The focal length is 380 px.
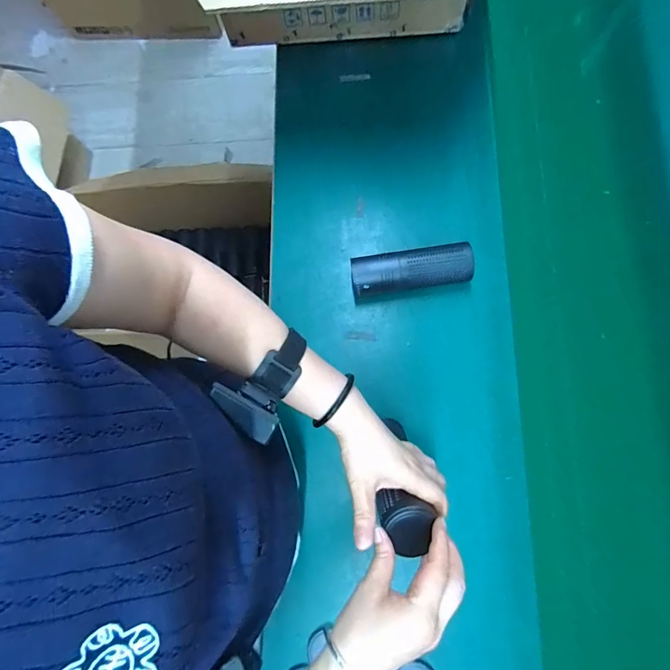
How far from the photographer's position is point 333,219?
1.941 ft

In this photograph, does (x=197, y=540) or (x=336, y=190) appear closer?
(x=197, y=540)

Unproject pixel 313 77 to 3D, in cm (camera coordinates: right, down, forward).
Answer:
(-3.5, -42.6, 63.3)

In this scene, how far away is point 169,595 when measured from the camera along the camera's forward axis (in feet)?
0.564

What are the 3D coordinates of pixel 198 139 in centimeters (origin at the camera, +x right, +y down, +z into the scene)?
(-53.3, -76.3, 149.9)

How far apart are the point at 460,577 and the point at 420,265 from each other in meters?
0.357

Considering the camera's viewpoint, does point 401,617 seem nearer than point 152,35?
Yes

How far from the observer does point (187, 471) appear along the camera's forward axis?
0.192m

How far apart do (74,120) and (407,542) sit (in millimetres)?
1942

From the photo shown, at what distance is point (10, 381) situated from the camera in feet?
0.469

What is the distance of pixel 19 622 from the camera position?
0.458 ft

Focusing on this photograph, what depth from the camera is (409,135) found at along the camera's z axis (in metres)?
0.617

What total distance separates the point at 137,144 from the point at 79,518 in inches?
68.51

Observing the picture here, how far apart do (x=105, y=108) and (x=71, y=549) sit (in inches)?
75.24

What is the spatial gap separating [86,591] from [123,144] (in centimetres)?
175.5

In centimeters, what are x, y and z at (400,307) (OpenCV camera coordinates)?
(9.4, -3.9, 55.6)

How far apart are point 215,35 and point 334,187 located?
1.422 metres

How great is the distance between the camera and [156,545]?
169mm

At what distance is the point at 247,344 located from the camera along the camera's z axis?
12.86 inches

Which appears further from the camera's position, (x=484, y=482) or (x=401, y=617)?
(x=484, y=482)

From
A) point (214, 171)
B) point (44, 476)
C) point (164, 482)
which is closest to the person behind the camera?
point (44, 476)

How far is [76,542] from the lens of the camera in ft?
0.486

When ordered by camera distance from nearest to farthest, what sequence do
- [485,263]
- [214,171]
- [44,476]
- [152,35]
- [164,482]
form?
[44,476] < [164,482] < [485,263] < [214,171] < [152,35]
